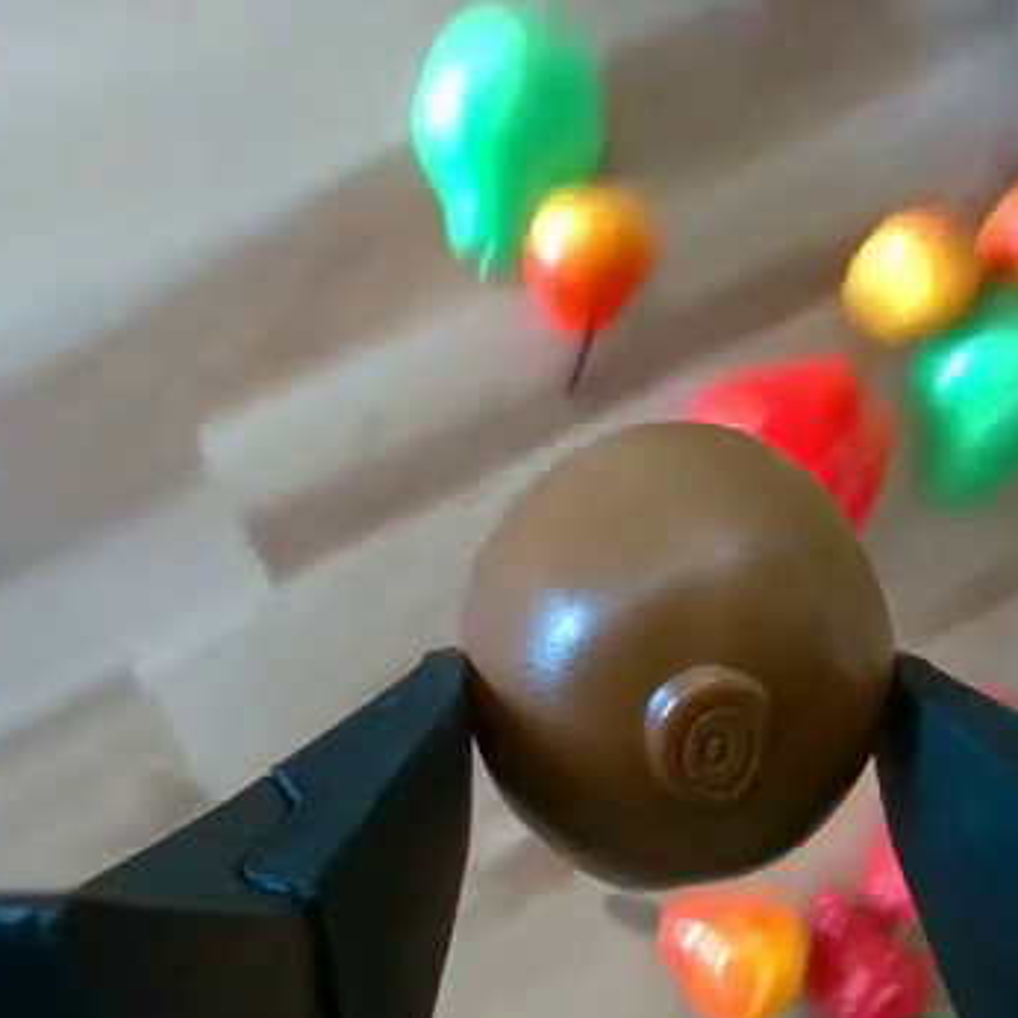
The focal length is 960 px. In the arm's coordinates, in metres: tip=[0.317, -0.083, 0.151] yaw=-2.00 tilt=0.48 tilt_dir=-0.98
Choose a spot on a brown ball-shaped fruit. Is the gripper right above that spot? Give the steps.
Brown ball-shaped fruit: pixel (675, 654)
Spot straight below the gripper: (668, 704)
Error right in the picture ≈ -0.006 m
Error up in the picture ≈ 0.007 m
Picture right, in the arm's axes = (cos(yaw), sin(yaw)) = (cos(-2.00), sin(-2.00)) = (-0.416, -0.909)
Picture up, in the arm's axes = (-sin(yaw), cos(yaw)) = (0.909, -0.416)
Move = error right × picture right + error up × picture up = -0.006 × (-0.416, -0.909) + 0.007 × (0.909, -0.416) = (0.009, 0.003) m
Target = tip + move = (0.317, -0.083) + (0.009, 0.003) = (0.326, -0.080) m
Distance to move = √(0.009² + 0.003²) = 0.009 m
Lined up (within 0.02 m)? 0.009 < 0.02, so yes
